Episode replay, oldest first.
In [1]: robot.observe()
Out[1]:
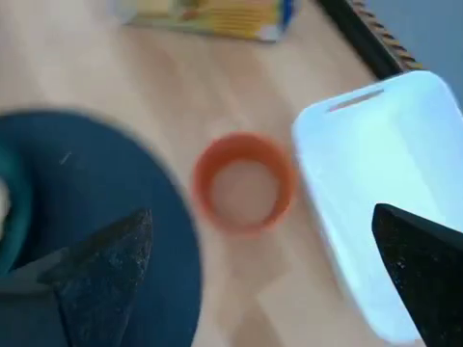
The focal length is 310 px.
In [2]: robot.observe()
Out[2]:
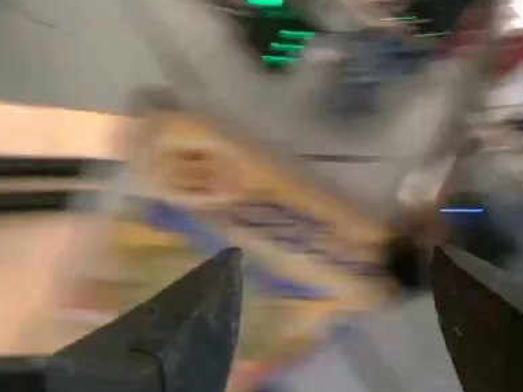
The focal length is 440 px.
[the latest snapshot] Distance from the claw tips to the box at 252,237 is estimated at 212 millimetres.
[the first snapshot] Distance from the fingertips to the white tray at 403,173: 289 millimetres.
